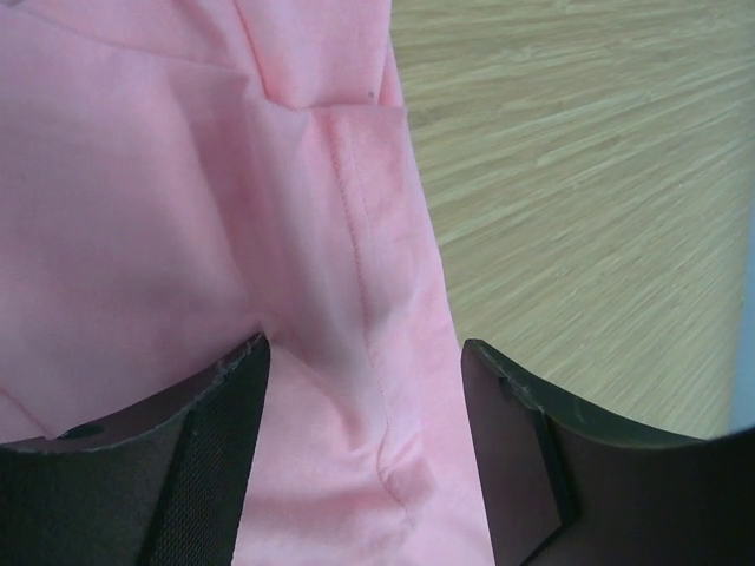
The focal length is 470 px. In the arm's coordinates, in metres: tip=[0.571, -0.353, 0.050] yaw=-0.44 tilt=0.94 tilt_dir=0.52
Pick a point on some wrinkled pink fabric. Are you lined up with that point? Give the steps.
Wrinkled pink fabric: pixel (210, 188)
Where the gripper would land if lowered vertically: (345, 334)
Error right in the picture ≈ -0.041 m
Error up in the picture ≈ 0.048 m
Picture right, in the arm's axes = (cos(yaw), sin(yaw)) = (cos(-0.44), sin(-0.44)) = (0.905, -0.426)
Picture up, in the arm's axes = (-sin(yaw), cos(yaw)) = (0.426, 0.905)
Move = error right × picture right + error up × picture up = -0.041 × (0.905, -0.426) + 0.048 × (0.426, 0.905) = (-0.017, 0.061) m
Target = tip + move = (0.571, -0.353) + (-0.017, 0.061) = (0.554, -0.292) m
Length of the move = √((-0.017)² + 0.061²) = 0.063 m
Lined up (within 0.02 m)? 0.063 ≥ 0.02, so no
